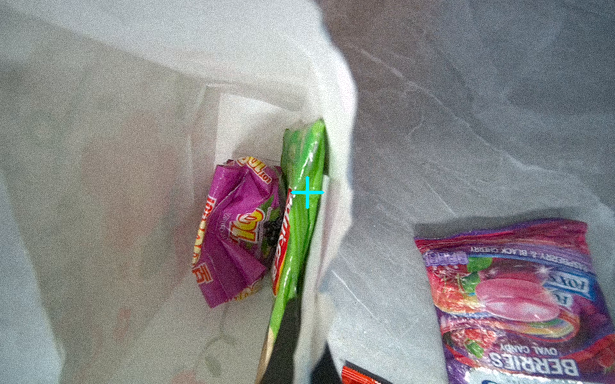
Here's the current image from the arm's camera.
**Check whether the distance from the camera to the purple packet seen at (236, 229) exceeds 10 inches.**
no

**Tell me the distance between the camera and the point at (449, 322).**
8.6 inches

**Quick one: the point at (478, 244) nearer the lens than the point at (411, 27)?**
yes

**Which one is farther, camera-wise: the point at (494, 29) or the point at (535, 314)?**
the point at (494, 29)

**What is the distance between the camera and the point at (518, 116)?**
9.1 inches

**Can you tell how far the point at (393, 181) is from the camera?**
10.9 inches

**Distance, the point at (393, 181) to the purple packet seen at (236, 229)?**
7.8 inches

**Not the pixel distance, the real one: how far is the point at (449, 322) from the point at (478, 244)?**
3.1 inches

